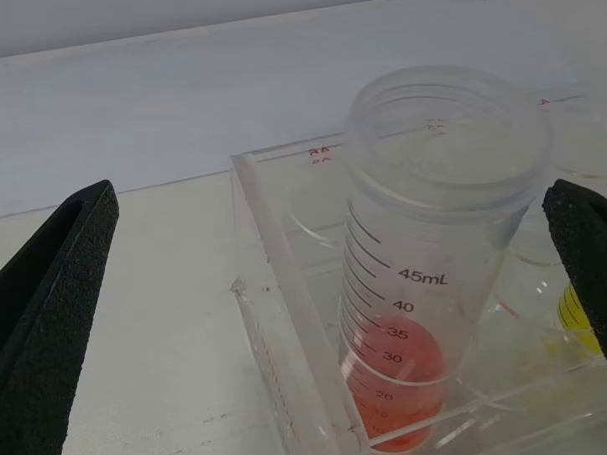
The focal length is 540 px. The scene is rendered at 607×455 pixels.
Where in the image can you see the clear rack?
[295,319]

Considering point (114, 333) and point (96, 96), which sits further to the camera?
point (96, 96)

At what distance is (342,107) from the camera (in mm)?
271

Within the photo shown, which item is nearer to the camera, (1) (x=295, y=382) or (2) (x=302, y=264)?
(1) (x=295, y=382)

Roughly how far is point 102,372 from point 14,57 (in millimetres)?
195

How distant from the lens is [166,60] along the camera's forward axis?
0.934 ft

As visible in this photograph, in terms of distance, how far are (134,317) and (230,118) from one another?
110mm

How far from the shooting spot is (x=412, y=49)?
0.30m

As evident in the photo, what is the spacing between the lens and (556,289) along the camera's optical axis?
21.0 centimetres

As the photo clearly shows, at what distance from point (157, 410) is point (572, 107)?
24.8cm

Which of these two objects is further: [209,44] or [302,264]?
[209,44]

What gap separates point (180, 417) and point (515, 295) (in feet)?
0.42

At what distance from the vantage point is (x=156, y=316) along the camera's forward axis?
19.9 centimetres

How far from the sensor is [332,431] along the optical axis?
0.10m

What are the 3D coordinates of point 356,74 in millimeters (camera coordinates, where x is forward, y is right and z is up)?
(287, 28, 81)

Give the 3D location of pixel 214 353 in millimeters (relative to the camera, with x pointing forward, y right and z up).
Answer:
(192, -31, -44)

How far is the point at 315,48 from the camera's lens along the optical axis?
0.980 ft

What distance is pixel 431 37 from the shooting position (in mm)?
310
